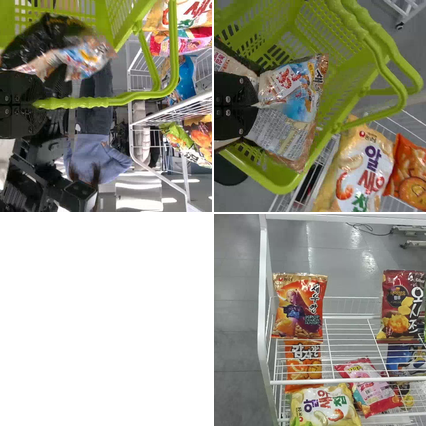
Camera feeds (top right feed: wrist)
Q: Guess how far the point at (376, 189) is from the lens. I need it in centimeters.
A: Depth: 39.6 centimeters.
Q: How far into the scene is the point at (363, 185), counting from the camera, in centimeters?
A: I'd estimate 37.9 centimeters.
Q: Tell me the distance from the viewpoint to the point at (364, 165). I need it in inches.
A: I'd say 15.4 inches.
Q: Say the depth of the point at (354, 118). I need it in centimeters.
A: About 41.4 centimeters from the camera.
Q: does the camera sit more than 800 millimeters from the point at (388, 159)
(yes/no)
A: no
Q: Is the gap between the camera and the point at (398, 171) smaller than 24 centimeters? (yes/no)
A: no
